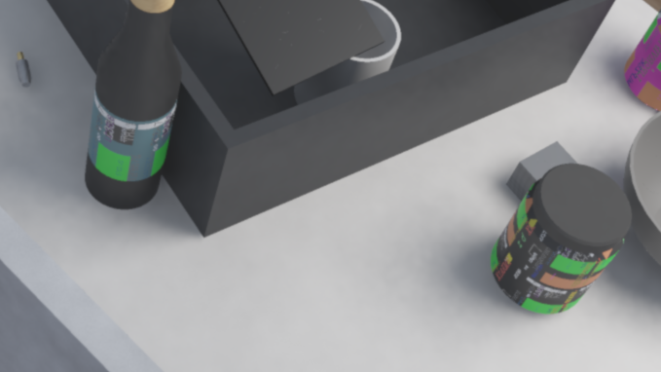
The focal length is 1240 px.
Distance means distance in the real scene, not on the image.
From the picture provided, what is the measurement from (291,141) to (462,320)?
20.4 centimetres

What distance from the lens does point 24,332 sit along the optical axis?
65.4 cm

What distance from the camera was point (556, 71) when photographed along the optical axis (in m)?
1.13

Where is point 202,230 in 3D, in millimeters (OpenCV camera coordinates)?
(-101, 35, 975)

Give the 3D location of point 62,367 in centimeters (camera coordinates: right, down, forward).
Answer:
(-13.9, 9.4, 64.2)

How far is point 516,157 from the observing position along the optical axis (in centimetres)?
110.3

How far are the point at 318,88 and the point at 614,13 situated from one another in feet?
1.21

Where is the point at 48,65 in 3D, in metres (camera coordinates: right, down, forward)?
(-0.238, -0.101, 1.041)

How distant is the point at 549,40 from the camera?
106.6cm

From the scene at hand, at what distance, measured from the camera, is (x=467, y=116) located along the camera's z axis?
43.13 inches

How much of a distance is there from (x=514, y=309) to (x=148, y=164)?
0.32 m

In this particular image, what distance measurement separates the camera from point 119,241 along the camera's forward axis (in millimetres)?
960

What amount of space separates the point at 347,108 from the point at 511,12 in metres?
0.30

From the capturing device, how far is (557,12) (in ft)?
3.43

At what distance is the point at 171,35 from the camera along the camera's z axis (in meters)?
1.09

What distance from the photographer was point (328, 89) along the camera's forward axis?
1.03 metres
